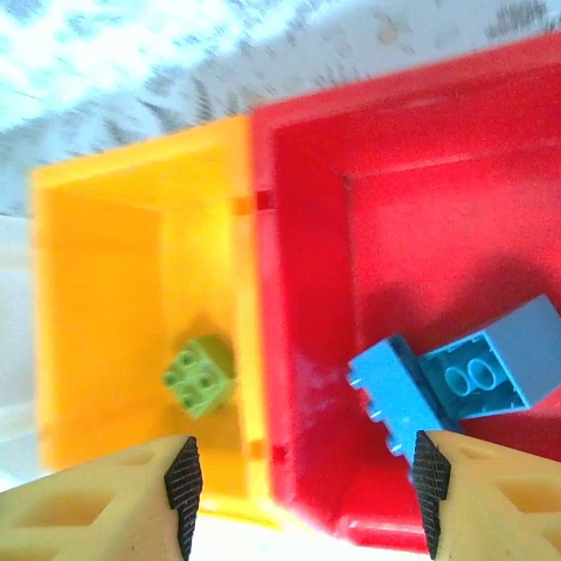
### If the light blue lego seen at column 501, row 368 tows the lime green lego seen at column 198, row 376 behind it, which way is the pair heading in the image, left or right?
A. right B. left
A. right

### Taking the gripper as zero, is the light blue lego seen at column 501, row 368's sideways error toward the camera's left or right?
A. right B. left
A. right

